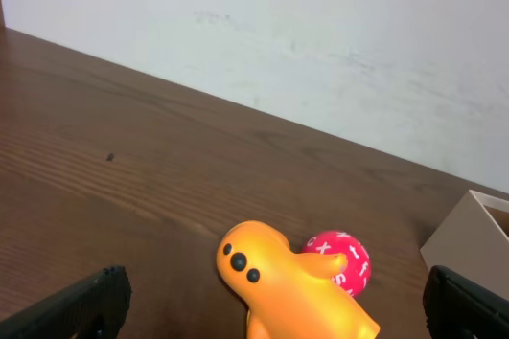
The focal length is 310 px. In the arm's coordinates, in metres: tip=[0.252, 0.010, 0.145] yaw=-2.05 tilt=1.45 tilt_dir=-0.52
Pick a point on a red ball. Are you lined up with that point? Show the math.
Red ball: at (332, 242)
Where the gripper would land if it went straight down: below the image
Offset right in the image: about 0.089 m
Offset up in the image: about 0.136 m
Image right, in the arm's axes = (cos(yaw), sin(yaw)) = (cos(-2.05), sin(-2.05)) = (-0.461, -0.887)
Image up, in the arm's axes = (-sin(yaw), cos(yaw)) = (0.887, -0.461)
Move = offset right * image right + offset up * image up = 0.089 * (-0.461, -0.887) + 0.136 * (0.887, -0.461) = (0.080, -0.142) m
New position = tip + move = (0.252, 0.010) + (0.080, -0.142) = (0.332, -0.132) m
Distance to move = sqrt(0.080^2 + (-0.142)^2) = 0.163 m
Lined up (within 0.02 m)? 0.163 >= 0.02, so no
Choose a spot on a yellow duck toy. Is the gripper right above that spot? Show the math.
Yellow duck toy: at (304, 312)
Where the gripper would land if it went straight down: below the image
Offset right in the image: about 0.059 m
Offset up in the image: about 0.067 m
Image right, in the arm's axes = (cos(yaw), sin(yaw)) = (cos(-2.05), sin(-2.05)) = (-0.461, -0.887)
Image up, in the arm's axes = (-sin(yaw), cos(yaw)) = (0.887, -0.461)
Move = offset right * image right + offset up * image up = 0.059 * (-0.461, -0.887) + 0.067 * (0.887, -0.461) = (0.032, -0.083) m
New position = tip + move = (0.252, 0.010) + (0.032, -0.083) = (0.284, -0.073) m
Distance to move = sqrt(0.032^2 + (-0.083)^2) = 0.089 m
Lined up (within 0.02 m)? 0.089 >= 0.02, so no
